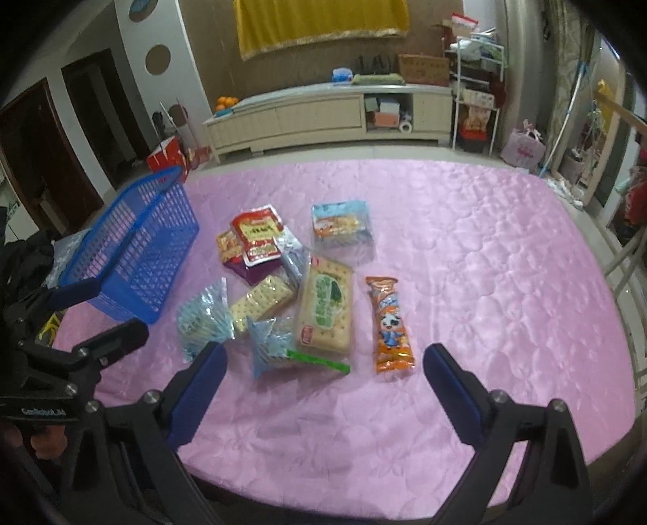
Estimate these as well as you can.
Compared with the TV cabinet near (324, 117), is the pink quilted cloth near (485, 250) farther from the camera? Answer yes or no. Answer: No.
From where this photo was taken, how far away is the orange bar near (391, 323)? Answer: 9.0 inches.
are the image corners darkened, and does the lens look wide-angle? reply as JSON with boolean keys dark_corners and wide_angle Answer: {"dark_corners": true, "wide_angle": true}
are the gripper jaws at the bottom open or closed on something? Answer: They're open and not holding anything.
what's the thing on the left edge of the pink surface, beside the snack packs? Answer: It's a blue plastic basket with perforated sides.
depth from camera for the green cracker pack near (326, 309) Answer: 9.5 inches.
